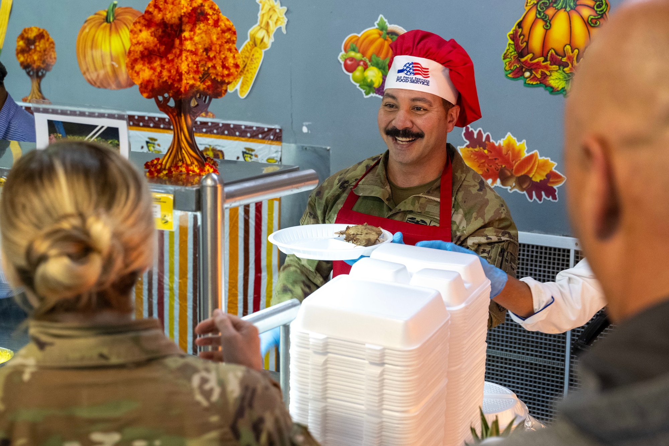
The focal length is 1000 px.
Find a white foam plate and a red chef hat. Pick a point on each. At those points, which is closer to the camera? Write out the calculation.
White foam plate: pixel (322, 242), depth ≈ 202.9 cm
Red chef hat: pixel (435, 71), depth ≈ 263.1 cm
Compare the depths: 202.9 < 263.1
Closer: white foam plate
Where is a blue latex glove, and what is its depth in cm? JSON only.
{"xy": [487, 267], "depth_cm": 203.6}
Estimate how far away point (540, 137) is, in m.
2.953
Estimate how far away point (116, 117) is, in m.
1.656
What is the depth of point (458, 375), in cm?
157.1
